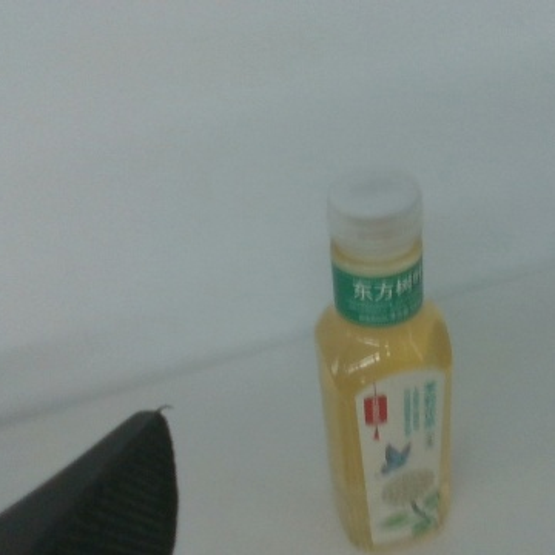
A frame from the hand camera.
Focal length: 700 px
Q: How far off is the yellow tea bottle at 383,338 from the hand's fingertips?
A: Approx. 0.187 meters.
